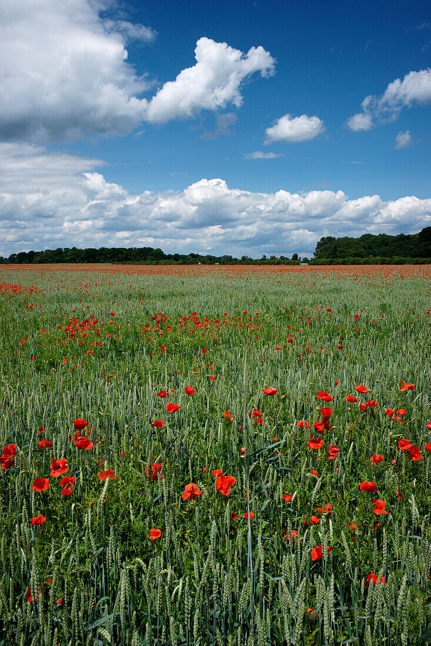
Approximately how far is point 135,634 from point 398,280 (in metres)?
21.2

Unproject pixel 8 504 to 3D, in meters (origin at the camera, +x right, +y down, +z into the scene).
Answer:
(-1.22, 1.07, 1.96)

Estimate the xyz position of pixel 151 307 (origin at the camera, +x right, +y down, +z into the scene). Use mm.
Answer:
(-1762, -428, 9188)

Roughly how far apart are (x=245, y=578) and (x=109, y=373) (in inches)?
122

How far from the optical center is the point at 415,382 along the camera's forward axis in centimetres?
367

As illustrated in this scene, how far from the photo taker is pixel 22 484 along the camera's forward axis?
2.03 meters

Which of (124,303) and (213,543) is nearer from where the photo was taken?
(213,543)

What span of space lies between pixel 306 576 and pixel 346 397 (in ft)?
4.24

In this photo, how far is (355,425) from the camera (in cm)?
261

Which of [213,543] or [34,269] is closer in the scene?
[213,543]

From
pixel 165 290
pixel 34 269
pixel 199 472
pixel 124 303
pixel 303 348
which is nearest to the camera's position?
pixel 199 472

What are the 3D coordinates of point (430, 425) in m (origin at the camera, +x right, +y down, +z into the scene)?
(1.46, 0.70, 2.28)

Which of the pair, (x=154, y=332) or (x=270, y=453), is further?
(x=154, y=332)

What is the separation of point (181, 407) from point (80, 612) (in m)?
1.71

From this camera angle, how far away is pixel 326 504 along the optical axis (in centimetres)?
173

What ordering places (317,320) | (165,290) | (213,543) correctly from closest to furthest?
(213,543)
(317,320)
(165,290)

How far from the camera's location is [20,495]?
6.19ft

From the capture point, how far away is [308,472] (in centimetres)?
210

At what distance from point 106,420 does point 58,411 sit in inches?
18.3

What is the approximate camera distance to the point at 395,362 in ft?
14.0

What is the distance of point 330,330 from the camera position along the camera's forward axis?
6777mm

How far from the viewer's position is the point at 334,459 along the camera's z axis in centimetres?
216

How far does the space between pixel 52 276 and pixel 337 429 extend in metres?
25.2
